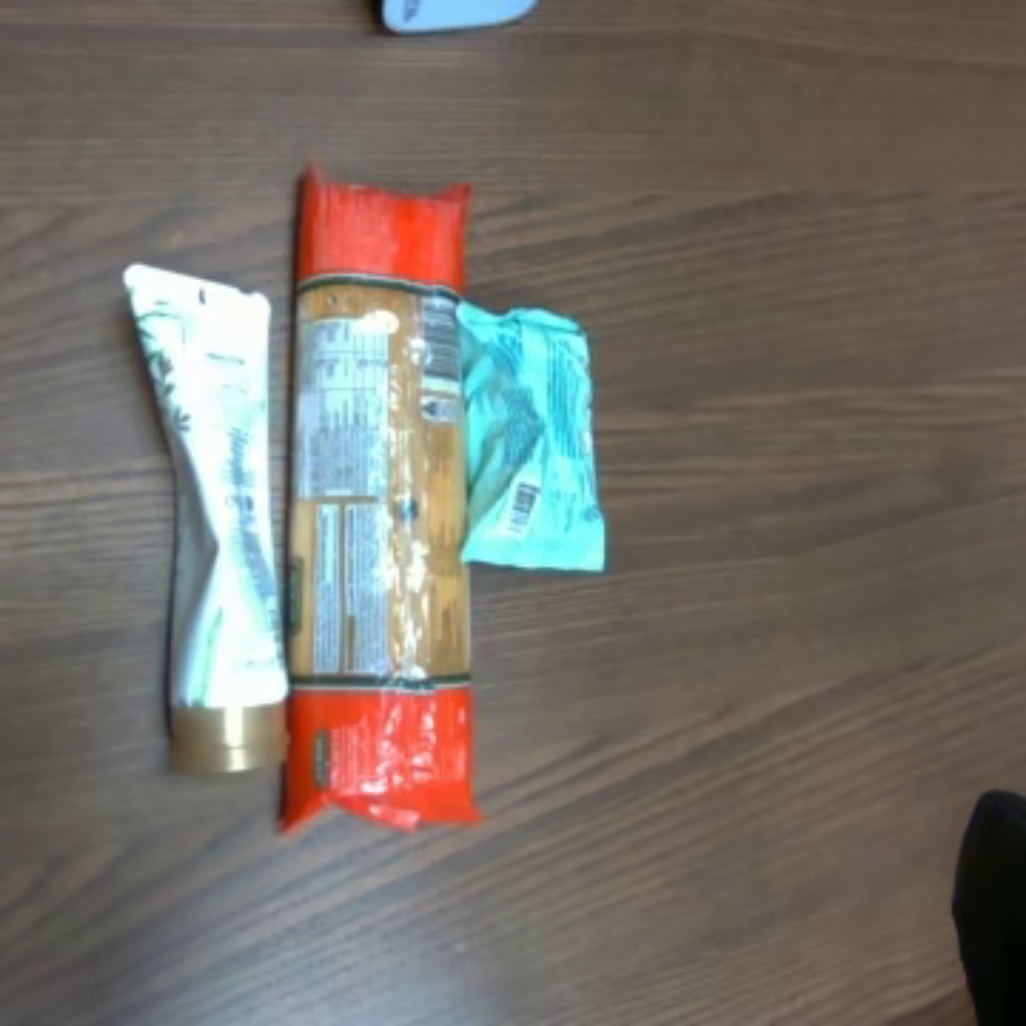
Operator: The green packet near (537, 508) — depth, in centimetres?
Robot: Roughly 43.8 centimetres from the viewpoint.
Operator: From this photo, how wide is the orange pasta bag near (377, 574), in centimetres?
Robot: roughly 7.9 centimetres
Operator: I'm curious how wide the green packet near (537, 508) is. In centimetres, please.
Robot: 6.0 centimetres or so.
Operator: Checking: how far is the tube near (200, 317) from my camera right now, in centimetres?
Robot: I'd say 39.8 centimetres.
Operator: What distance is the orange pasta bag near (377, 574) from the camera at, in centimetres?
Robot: Roughly 40.5 centimetres.
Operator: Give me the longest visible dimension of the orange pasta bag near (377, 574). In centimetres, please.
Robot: Somewhere around 28.4 centimetres.
